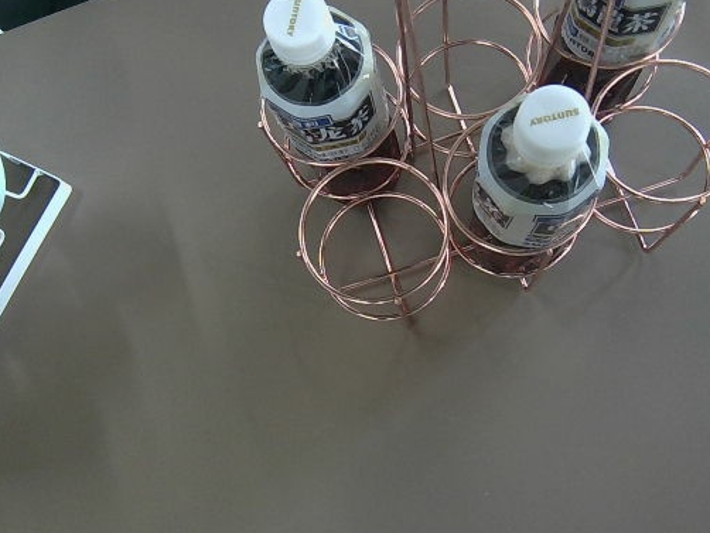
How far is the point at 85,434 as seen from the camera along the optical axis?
499 mm

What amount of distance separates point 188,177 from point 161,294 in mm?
97

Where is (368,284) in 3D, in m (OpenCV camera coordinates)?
(0.010, 0.014, 0.493)

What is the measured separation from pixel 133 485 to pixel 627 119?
456mm

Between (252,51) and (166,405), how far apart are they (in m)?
0.295

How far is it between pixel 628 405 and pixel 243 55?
406mm

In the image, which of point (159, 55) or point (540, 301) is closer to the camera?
point (540, 301)

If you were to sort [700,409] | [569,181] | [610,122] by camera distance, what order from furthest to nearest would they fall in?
[610,122]
[700,409]
[569,181]

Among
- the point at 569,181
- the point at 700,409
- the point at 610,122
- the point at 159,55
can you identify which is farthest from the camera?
the point at 159,55

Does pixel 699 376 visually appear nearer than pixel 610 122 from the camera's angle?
Yes

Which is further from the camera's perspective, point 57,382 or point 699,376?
point 57,382

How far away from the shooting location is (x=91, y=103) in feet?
1.867

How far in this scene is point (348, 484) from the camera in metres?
0.459

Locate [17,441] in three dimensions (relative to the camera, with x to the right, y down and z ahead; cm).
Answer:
(-25.7, 13.4, 50.6)

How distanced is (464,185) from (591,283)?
11.8cm

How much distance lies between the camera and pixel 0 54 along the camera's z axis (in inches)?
23.47

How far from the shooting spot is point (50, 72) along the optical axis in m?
0.583

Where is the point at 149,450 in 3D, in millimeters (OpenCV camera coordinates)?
(-152, 136, 488)

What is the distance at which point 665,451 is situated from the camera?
16.97 inches

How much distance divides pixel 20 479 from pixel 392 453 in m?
0.282

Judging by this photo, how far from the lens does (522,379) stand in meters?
0.458

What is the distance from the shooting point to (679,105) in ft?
1.602

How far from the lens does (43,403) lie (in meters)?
0.510
